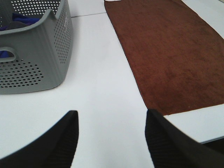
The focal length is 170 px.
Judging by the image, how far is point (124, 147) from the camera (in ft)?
1.16

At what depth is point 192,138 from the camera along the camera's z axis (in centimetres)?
36.4

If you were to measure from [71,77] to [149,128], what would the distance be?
1.299ft

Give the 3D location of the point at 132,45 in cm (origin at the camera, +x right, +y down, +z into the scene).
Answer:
(7.1, -10.2, 56.9)

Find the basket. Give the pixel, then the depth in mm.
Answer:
[35,52], 348 mm

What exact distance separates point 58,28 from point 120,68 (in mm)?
198

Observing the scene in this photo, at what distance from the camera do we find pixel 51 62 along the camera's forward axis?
15.30 inches

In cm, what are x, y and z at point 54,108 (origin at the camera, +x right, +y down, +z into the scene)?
(-13.7, 7.7, 41.6)

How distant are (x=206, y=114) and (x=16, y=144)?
0.42m

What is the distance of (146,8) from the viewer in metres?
0.72

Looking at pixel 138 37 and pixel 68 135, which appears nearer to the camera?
pixel 68 135

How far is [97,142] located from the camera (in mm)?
360

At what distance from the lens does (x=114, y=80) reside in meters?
0.47

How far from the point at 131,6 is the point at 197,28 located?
27.7cm

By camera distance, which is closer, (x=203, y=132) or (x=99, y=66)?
(x=203, y=132)

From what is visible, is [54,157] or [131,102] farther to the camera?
[131,102]

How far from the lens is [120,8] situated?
0.73 metres

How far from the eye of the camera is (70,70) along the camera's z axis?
49.8 cm
